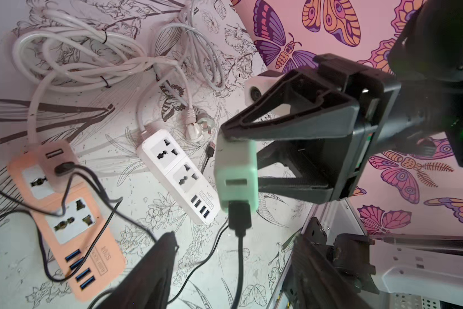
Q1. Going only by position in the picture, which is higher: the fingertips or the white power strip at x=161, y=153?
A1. The white power strip at x=161, y=153.

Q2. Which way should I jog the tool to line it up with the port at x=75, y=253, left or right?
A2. Left.

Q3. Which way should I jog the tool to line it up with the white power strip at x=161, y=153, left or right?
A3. Left.

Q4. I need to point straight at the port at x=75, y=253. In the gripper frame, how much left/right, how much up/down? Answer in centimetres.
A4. Left 17.1 centimetres, then down 10.7 centimetres.

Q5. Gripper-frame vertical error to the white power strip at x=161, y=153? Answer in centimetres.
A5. Down 6.3 centimetres.

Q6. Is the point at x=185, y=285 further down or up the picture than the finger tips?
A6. Down.

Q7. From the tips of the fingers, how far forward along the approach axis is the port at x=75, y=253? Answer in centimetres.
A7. Around 6.5 centimetres.

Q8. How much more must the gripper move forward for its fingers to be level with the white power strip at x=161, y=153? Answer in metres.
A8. Around 0.184 metres.

